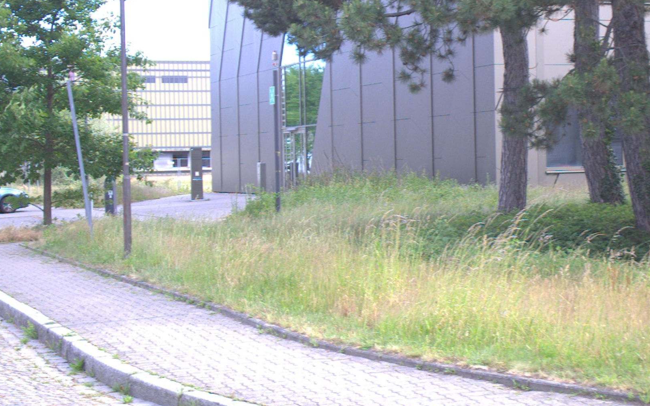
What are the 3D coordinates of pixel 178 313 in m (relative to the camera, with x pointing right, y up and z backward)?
(-1.44, -1.08, -13.59)

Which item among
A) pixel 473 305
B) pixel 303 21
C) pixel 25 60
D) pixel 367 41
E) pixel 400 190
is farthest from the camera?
pixel 400 190

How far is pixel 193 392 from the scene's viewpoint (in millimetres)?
9288

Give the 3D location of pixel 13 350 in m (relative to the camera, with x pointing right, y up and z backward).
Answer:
(-2.81, -1.33, -12.50)

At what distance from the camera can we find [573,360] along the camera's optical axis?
9392 millimetres

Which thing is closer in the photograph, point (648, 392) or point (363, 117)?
point (648, 392)

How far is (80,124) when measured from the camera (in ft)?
93.3

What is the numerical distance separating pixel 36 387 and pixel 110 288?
21.0ft

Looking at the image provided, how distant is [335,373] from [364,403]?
1.00 metres

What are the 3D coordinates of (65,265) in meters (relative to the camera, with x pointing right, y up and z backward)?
(-3.87, -0.93, -20.63)

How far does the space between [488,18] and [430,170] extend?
1901 centimetres

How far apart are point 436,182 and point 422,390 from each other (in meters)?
26.7

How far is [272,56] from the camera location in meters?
55.2

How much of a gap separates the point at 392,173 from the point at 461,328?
87.3ft

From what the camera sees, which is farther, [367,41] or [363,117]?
[363,117]

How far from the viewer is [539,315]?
10.6 metres

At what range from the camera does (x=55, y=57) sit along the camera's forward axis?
29.3 m

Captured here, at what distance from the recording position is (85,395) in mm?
10058

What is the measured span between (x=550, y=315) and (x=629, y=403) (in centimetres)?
180

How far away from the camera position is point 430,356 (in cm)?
994

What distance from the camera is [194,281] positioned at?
15.7 metres

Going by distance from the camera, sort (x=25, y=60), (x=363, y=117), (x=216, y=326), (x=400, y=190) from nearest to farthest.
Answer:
(x=216, y=326) < (x=25, y=60) < (x=400, y=190) < (x=363, y=117)

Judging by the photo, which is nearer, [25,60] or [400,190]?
[25,60]
